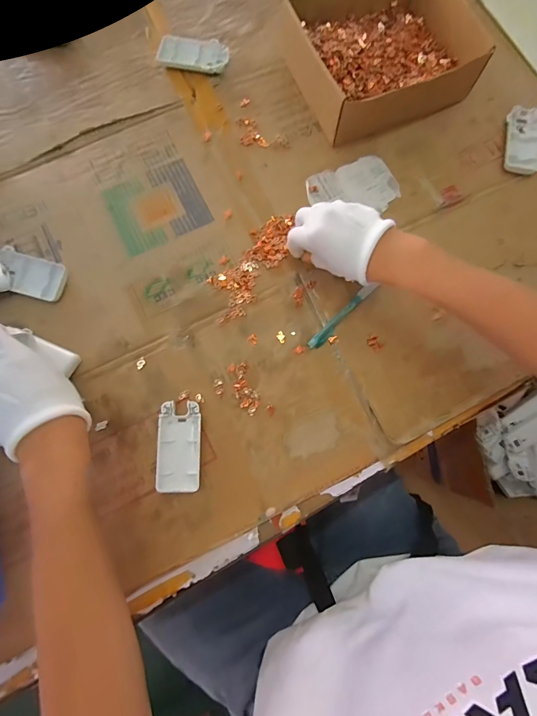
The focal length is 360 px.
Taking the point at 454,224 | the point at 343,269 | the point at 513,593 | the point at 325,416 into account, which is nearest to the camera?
the point at 513,593

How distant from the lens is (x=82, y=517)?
0.297 m

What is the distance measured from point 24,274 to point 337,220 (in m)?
0.359

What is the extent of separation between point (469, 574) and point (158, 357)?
373mm

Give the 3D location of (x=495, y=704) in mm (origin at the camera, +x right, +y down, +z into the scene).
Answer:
(132, 201, 208)

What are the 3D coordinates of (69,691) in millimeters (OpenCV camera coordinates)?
(-144, 242, 261)

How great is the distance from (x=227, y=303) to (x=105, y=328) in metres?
0.146

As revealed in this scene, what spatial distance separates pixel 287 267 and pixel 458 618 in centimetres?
37.8

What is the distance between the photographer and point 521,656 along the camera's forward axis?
23.0cm

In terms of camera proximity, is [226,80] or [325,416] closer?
[325,416]

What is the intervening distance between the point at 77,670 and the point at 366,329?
0.406m

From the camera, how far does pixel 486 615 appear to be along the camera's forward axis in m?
0.276

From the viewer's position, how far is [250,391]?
0.411 metres

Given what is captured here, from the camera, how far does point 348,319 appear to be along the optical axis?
43.0cm

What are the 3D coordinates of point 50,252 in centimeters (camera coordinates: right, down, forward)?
(-26.4, -12.8, 43.5)

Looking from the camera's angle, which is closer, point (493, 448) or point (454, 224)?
point (454, 224)

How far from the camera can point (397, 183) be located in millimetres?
470

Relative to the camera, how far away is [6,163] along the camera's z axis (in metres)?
0.467

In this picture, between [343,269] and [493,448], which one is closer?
[343,269]

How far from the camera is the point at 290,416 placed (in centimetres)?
41.1

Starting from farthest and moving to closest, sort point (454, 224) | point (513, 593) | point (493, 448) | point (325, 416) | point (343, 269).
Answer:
point (493, 448) → point (454, 224) → point (325, 416) → point (343, 269) → point (513, 593)

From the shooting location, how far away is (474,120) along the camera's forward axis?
1.615ft

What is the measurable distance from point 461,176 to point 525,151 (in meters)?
0.087
